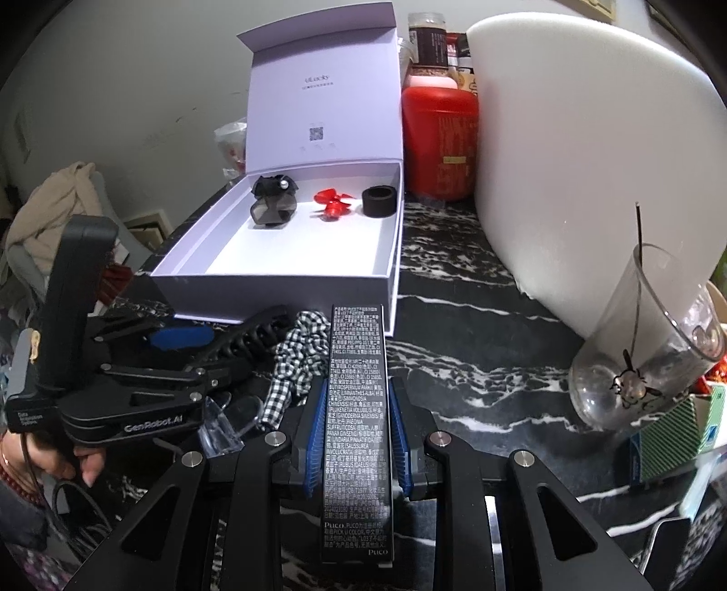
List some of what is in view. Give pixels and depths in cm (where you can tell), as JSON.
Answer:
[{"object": "white foam board", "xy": [591, 137]}, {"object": "smoky bottle", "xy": [273, 205], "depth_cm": 31.2}, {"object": "slim black printed carton", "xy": [357, 423], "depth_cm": 10.2}, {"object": "tilted glass cup", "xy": [645, 346]}, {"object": "red propeller", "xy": [332, 202], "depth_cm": 32.0}, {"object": "black ring", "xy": [380, 202]}]

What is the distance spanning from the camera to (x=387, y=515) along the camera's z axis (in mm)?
78

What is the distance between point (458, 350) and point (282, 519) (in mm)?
167

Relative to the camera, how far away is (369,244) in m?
0.29

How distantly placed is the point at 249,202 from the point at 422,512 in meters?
0.41

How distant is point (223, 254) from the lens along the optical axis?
311 mm

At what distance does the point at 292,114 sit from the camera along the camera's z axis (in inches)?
12.13

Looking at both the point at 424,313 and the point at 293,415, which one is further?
the point at 424,313

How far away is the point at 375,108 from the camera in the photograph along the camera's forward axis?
289 mm

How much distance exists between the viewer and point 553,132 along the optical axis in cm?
13.8

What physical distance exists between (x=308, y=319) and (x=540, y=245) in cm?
20.0

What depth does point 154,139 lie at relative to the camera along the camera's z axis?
547 millimetres

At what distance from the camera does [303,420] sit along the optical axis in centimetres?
8.8

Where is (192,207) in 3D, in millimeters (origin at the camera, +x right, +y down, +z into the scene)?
(-518, -319, 721)

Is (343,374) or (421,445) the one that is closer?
(421,445)

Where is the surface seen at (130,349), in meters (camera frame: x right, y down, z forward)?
(-0.165, 0.028, 0.151)

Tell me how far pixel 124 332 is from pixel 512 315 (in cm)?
30.6

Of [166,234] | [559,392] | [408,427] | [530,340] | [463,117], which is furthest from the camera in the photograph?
[166,234]
